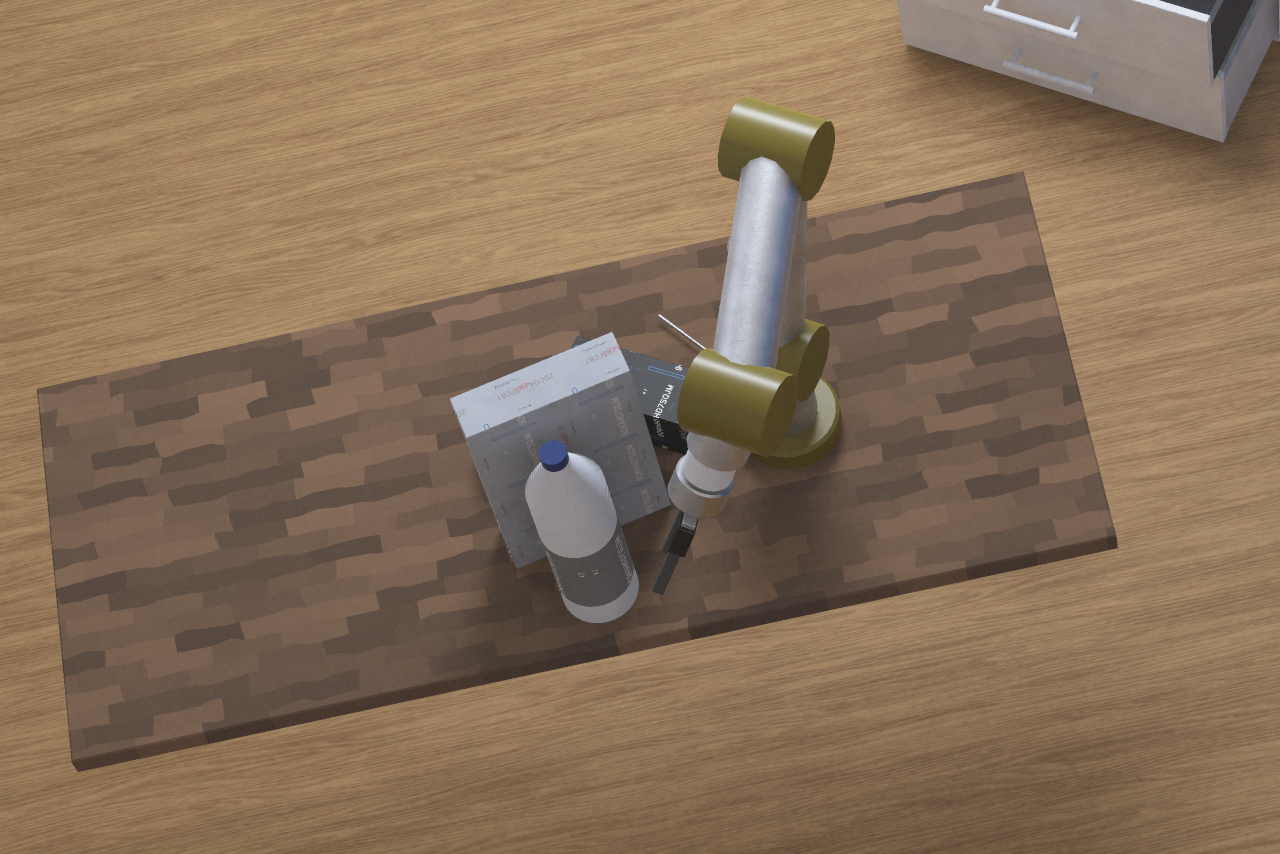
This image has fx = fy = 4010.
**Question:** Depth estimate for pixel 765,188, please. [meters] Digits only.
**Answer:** 4.19

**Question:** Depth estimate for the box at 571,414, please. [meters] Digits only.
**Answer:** 4.33

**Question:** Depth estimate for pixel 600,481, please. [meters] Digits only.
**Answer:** 4.31

